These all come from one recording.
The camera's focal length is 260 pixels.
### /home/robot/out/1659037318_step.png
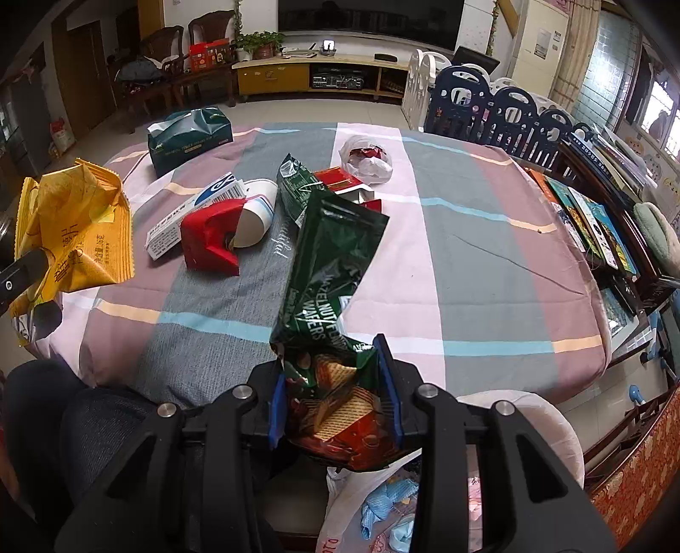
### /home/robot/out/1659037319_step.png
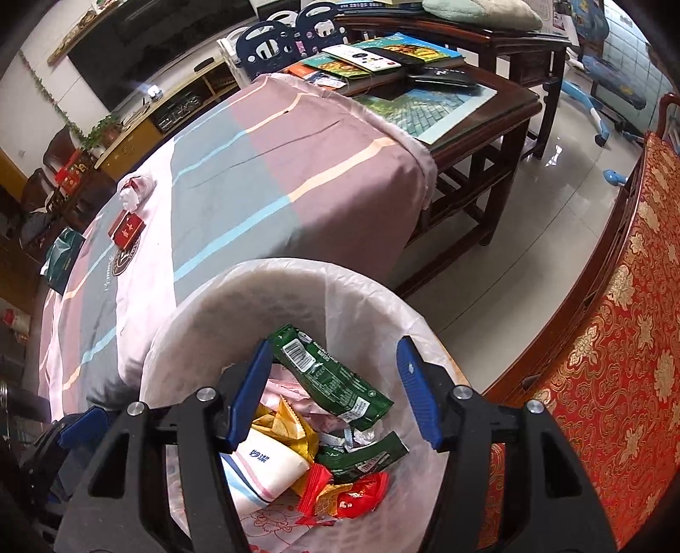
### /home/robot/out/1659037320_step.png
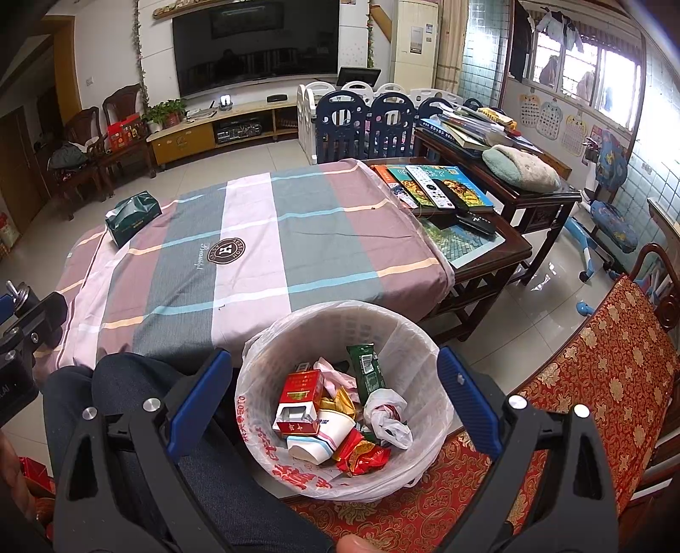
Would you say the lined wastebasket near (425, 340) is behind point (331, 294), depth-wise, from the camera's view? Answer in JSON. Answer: {"value": false}
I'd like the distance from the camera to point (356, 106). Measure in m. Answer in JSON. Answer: {"value_m": 1.464}
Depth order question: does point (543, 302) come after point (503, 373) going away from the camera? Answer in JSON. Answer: {"value": true}
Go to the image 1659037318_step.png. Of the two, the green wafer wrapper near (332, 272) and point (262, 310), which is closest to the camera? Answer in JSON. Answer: {"value": "green wafer wrapper near (332, 272)"}
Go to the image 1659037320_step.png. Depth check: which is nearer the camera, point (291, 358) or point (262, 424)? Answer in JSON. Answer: {"value": "point (262, 424)"}
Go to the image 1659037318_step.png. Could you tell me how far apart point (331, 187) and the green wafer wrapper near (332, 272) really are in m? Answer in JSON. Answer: {"value_m": 0.246}
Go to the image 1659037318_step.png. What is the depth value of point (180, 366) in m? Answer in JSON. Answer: {"value_m": 0.192}
